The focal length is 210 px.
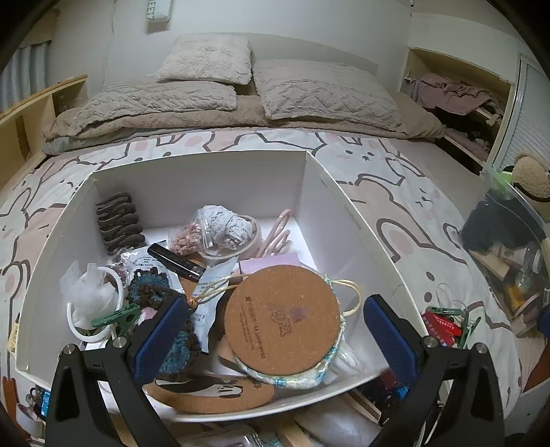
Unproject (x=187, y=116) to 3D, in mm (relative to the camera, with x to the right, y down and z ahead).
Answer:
(-295, -367, 613)

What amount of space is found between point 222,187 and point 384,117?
0.871m

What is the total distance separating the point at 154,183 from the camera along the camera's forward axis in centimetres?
24.5

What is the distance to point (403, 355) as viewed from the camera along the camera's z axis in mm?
59

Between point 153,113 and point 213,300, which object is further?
point 153,113

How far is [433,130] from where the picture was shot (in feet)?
2.742

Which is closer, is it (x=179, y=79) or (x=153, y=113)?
(x=153, y=113)

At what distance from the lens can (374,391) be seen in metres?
0.146

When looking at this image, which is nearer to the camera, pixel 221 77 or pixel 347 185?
pixel 347 185

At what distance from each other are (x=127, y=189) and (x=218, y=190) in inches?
5.12

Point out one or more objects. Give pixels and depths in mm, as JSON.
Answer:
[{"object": "bed", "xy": [406, 193], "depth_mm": 467}]

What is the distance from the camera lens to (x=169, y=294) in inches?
6.58

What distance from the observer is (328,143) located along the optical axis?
624 millimetres

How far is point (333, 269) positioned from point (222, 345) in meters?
0.147

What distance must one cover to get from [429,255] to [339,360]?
29.2 cm

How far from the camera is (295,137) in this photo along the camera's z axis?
0.618 meters

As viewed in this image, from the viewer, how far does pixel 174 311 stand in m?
0.090

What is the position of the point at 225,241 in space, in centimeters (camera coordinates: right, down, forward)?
(-6.0, 2.2, 25.4)
